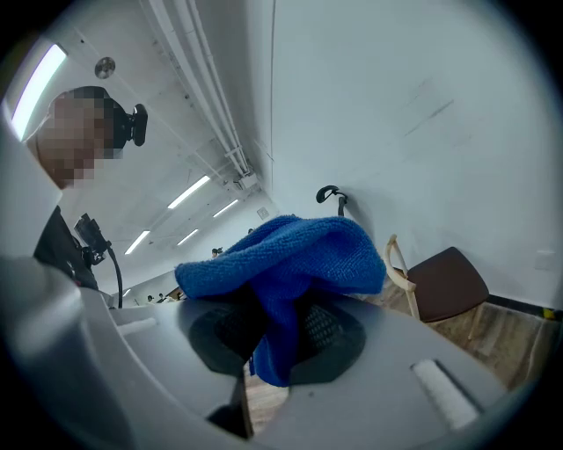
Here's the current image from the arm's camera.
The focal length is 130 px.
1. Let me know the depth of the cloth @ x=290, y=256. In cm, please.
7.7 centimeters
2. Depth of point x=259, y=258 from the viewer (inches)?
2.8 inches
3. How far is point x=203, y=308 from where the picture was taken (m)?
0.057 meters
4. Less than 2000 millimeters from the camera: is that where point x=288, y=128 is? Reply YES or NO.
YES
